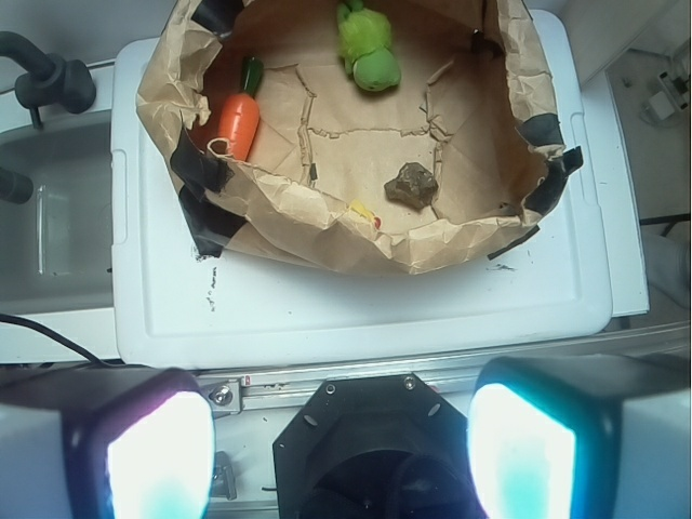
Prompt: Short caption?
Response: Toys and a rock in a paper-lined bin

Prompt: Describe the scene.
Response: A crumpled brown paper enclosure, patched with black tape, sits on a white plastic surface beside a grey sink with a dark faucet. Inside it are an orange carrot, a green plush toy, a brown rock and a small yellow and red item. Two glowing gripper fingers and a black mount fill the bottom of the view.

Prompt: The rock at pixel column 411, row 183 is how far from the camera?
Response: 28.7 centimeters

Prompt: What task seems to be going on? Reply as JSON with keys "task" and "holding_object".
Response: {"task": "picking objects from a paper-lined container", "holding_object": false}

